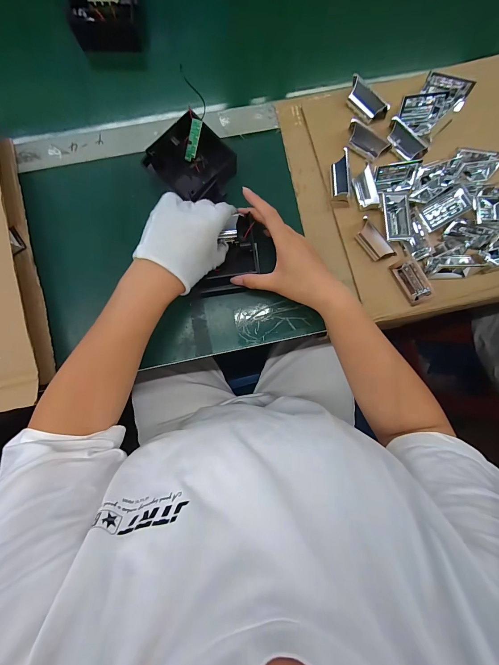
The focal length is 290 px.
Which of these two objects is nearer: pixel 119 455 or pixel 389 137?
pixel 119 455

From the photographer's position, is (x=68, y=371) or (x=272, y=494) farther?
(x=68, y=371)

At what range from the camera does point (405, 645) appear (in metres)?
0.162

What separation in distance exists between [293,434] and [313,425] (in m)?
0.031

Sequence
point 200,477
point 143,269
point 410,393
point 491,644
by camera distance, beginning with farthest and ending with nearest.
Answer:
point 410,393
point 143,269
point 200,477
point 491,644

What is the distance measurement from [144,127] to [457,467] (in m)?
0.561

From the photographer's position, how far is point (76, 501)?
0.247 m

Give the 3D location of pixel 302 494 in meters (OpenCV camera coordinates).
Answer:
(0.042, 0.129, 0.232)

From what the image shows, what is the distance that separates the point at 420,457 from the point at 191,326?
306 millimetres

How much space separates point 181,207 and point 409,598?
0.373 metres

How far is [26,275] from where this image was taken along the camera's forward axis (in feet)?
1.253

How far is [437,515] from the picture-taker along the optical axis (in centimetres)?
22.7

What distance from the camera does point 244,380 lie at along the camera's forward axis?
3.041 feet

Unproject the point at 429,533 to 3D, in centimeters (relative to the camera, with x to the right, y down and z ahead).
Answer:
(13.3, 14.9, 21.7)

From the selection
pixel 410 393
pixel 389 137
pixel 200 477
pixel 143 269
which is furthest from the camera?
pixel 389 137

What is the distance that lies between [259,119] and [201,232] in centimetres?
24.0

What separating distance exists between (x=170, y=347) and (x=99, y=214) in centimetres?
21.4

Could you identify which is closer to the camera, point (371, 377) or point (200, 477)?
point (200, 477)

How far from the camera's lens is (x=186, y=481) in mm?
246

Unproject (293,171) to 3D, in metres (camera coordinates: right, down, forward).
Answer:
(0.062, -0.229, 0.414)

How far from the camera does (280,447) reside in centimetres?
27.4

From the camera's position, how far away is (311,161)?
41.2cm

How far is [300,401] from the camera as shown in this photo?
0.420 m
